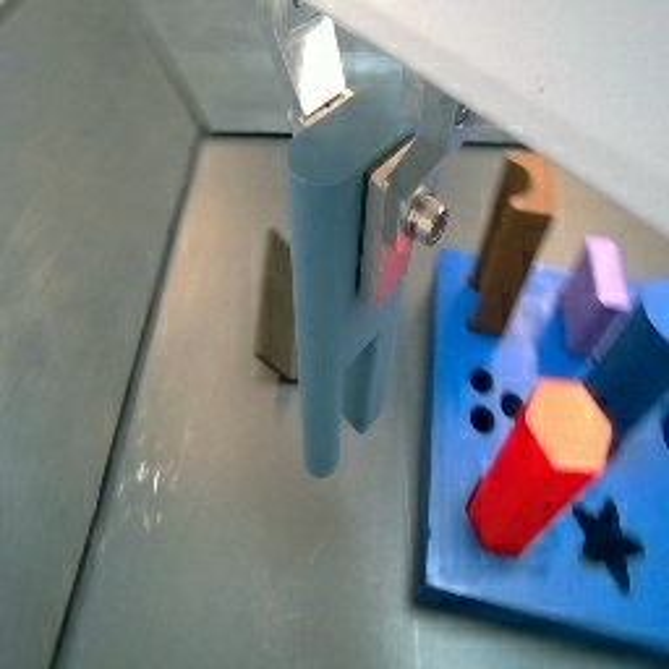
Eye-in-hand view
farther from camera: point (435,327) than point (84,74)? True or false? False
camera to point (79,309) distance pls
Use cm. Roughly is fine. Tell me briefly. Close to 36 centimetres.
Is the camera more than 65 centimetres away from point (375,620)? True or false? False
